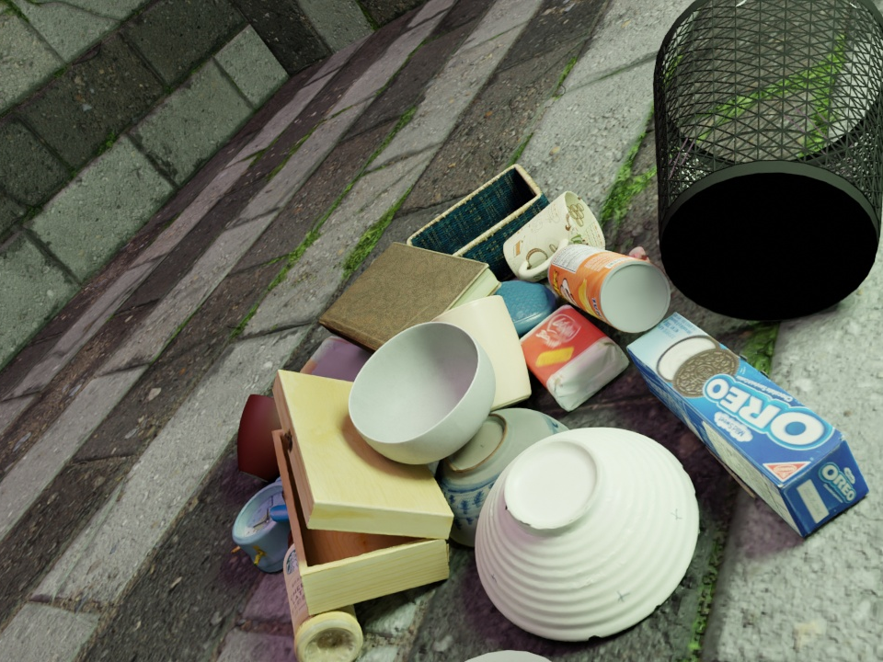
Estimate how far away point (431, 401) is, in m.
0.726
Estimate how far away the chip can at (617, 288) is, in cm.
81.0
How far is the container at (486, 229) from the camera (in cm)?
109.4
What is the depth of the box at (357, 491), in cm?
78.7
